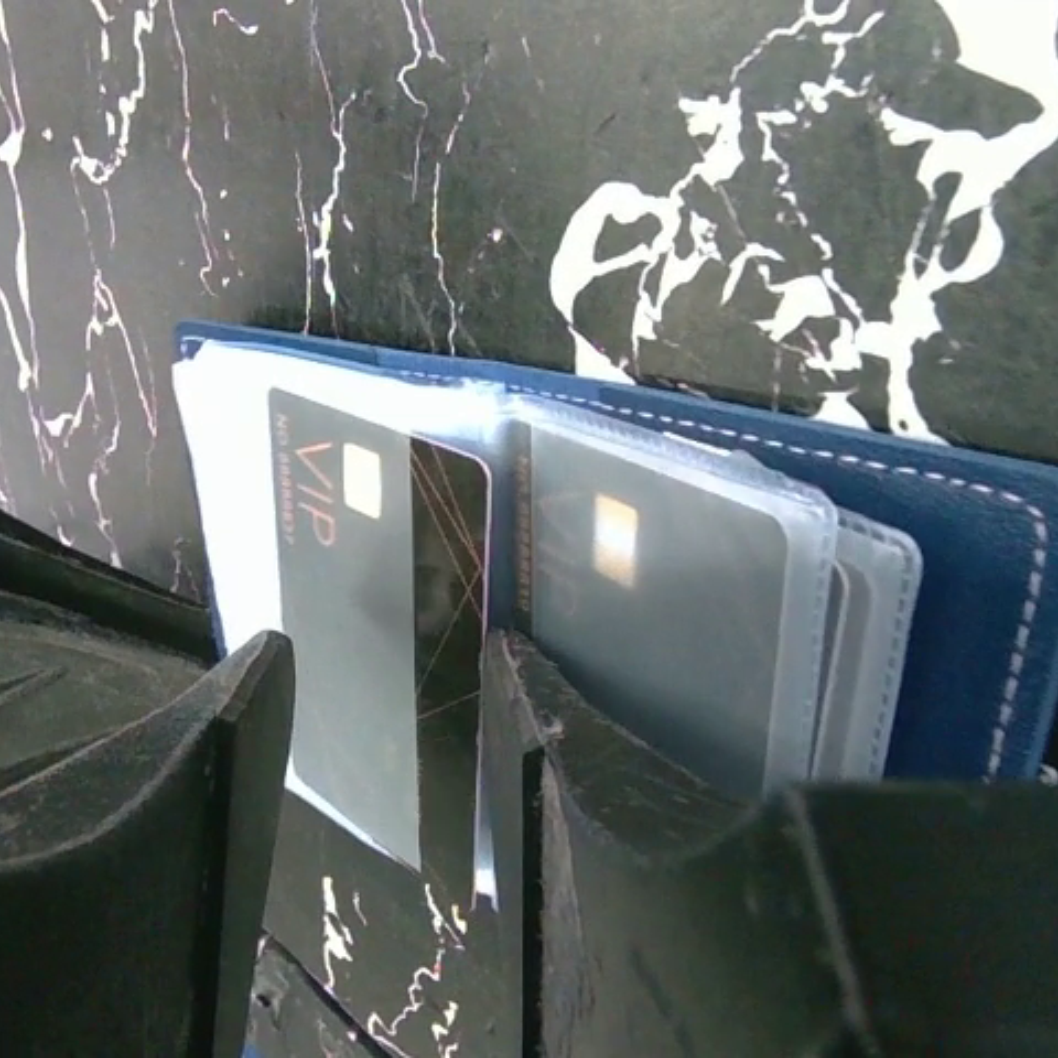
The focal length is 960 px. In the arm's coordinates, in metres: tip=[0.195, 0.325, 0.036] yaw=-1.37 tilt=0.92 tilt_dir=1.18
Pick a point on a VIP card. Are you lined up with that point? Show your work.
VIP card: at (380, 596)
Going straight down, the gripper lands at: (437, 627)
Offset right in the image: about -0.013 m
Offset up in the image: about 0.002 m
Image right, in the arm's axes = (cos(yaw), sin(yaw)) = (cos(-1.37), sin(-1.37)) = (0.199, -0.980)
Image up, in the arm's axes = (-sin(yaw), cos(yaw)) = (0.980, 0.199)
Move = offset right * image right + offset up * image up = -0.013 * (0.199, -0.980) + 0.002 * (0.980, 0.199) = (-0.001, 0.013) m
Goal = tip + move = (0.195, 0.325) + (-0.001, 0.013) = (0.194, 0.338) m
Distance to move = sqrt((-0.001)^2 + 0.013^2) = 0.013 m
Lined up (within 0.02 m)? 0.013 < 0.02, so yes
